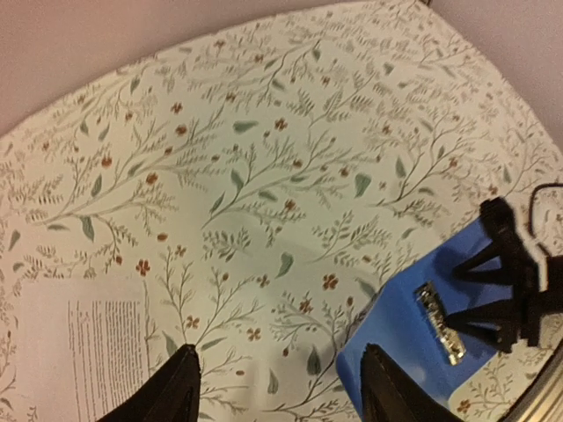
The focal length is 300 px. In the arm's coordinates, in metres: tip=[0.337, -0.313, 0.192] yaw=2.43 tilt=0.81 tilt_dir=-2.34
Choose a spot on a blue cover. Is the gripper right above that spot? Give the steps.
Blue cover: pixel (396, 325)
Where the gripper would land: (266, 334)
Offset right in the picture ≈ 0.136 m
Offset up in the picture ≈ 0.003 m
Picture right, in the arm's axes = (cos(yaw), sin(yaw)) = (cos(2.43), sin(2.43)) = (-0.757, 0.653)
Picture up, in the arm's axes = (-sin(yaw), cos(yaw)) = (-0.653, -0.757)
Move = offset right × picture right + offset up × picture up = 0.136 × (-0.757, 0.653) + 0.003 × (-0.653, -0.757) = (-0.105, 0.087) m
New position = tip + move = (0.337, -0.313) + (-0.105, 0.087) = (0.232, -0.226) m
Distance to move = √((-0.105)² + 0.087²) = 0.136 m
Lined up (within 0.02 m)? 0.136 ≥ 0.02, so no
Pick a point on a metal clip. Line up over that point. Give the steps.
Metal clip: pixel (427, 294)
Where the gripper would land: (266, 334)
Offset right in the picture ≈ 0.174 m
Offset up in the picture ≈ 0.034 m
Picture right, in the arm's axes = (cos(yaw), sin(yaw)) = (cos(2.43), sin(2.43)) = (-0.757, 0.653)
Picture up, in the arm's axes = (-sin(yaw), cos(yaw)) = (-0.653, -0.757)
Move = offset right × picture right + offset up × picture up = 0.174 × (-0.757, 0.653) + 0.034 × (-0.653, -0.757) = (-0.154, 0.088) m
New position = tip + move = (0.337, -0.313) + (-0.154, 0.088) = (0.183, -0.225) m
Distance to move = √((-0.154)² + 0.088²) = 0.177 m
Lined up before the move (within 0.02 m)? 0.177 ≥ 0.02, so no
